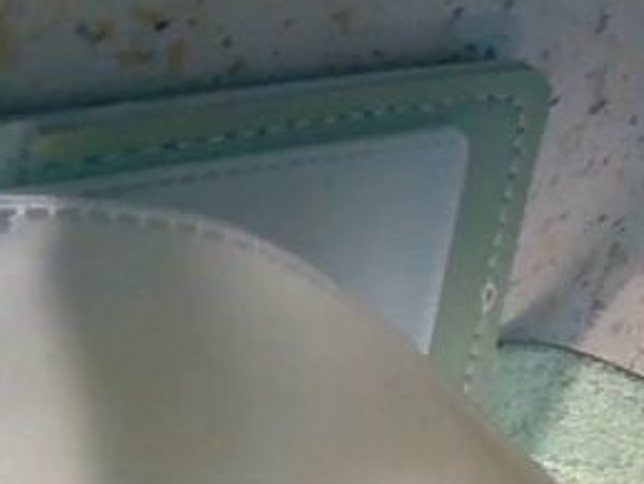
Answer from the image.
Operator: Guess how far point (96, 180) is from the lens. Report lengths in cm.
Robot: I'd say 7.5 centimeters.
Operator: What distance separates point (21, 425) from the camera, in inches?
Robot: That's 3.2 inches.
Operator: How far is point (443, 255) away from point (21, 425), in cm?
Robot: 4.7 centimeters
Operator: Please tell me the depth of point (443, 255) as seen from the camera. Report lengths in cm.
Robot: 10.5 centimeters or so.
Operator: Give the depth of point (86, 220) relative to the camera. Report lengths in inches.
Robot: About 3.0 inches.
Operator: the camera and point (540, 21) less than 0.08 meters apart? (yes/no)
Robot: No
